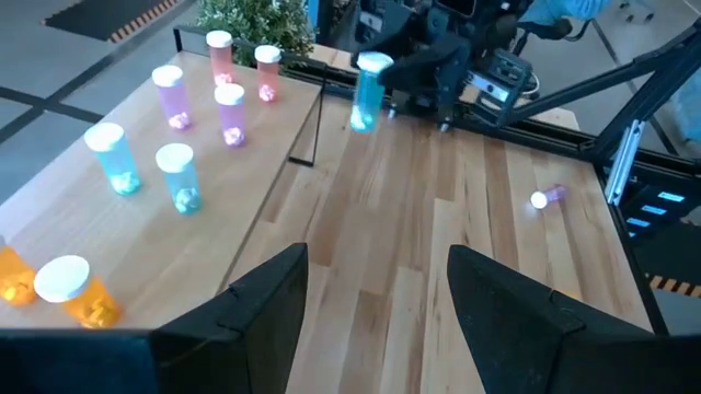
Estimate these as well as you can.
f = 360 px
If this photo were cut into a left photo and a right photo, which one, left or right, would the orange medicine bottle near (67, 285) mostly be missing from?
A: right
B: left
A: right
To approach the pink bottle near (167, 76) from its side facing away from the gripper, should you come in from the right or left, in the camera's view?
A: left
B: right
A: left
